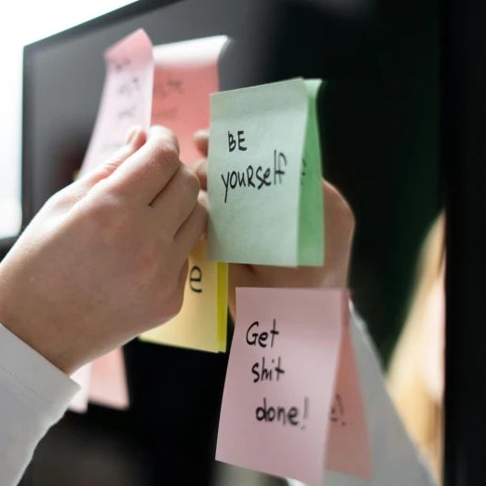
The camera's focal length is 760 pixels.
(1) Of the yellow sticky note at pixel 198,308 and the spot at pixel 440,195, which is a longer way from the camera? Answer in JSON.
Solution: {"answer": "yellow sticky note at pixel 198,308"}
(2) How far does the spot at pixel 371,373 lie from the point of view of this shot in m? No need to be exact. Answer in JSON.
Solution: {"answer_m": 0.30}
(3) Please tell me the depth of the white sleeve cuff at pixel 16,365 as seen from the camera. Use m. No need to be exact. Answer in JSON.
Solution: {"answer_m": 0.34}
